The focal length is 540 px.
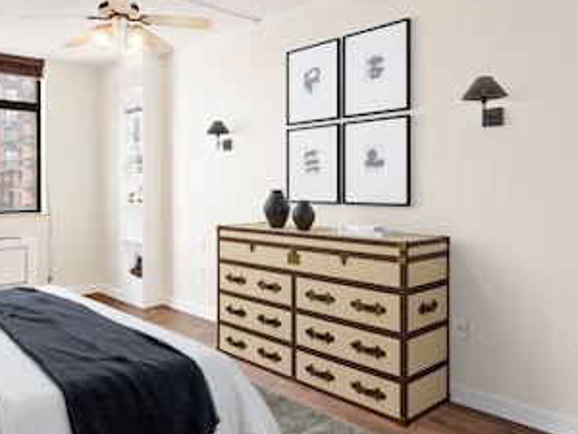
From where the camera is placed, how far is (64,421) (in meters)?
1.69

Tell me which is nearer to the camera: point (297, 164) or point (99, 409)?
point (99, 409)

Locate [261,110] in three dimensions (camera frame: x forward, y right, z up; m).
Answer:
(4.35, -0.25, 0.86)

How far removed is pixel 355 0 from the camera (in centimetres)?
367

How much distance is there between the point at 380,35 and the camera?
11.6 ft

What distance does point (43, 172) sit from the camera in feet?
17.5

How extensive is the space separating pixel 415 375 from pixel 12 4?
3.58 meters

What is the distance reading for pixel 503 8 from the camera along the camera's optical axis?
3.08m

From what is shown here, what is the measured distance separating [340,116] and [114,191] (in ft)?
9.73

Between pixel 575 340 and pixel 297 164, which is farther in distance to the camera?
pixel 297 164

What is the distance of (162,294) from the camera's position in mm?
5336

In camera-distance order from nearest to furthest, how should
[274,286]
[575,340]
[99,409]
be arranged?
[99,409] < [575,340] < [274,286]

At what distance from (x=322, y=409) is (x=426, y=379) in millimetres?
588

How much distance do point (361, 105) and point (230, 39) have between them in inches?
59.8

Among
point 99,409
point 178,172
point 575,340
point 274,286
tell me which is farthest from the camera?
point 178,172

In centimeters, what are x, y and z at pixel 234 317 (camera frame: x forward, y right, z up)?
(390, -42, -71)

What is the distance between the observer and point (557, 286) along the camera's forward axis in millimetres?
3008

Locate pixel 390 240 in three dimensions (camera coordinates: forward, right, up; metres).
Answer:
(3.06, 0.51, -0.12)

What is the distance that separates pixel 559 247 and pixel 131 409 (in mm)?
2238

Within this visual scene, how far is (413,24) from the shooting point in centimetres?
341

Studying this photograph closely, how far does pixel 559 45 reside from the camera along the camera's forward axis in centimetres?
291

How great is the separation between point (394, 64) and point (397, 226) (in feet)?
3.33

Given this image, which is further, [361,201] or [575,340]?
[361,201]
